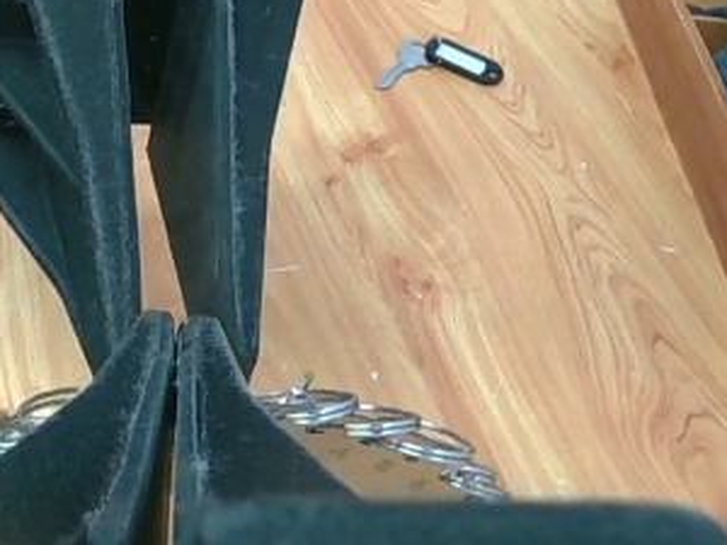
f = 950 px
Point 112,299 appears at a camera distance of 15.1cm.
Measured point to point, point 119,408 and point 112,299 are 5.4cm apart.
Measured from the camera, point 405,153 is 52.0cm away.
Straight-line distance, point 219,148 to point 405,153: 36.6cm.
The camera is separated from point 119,408 by 10.0cm.
The distance from the camera to point 219,148 is 15.9cm.
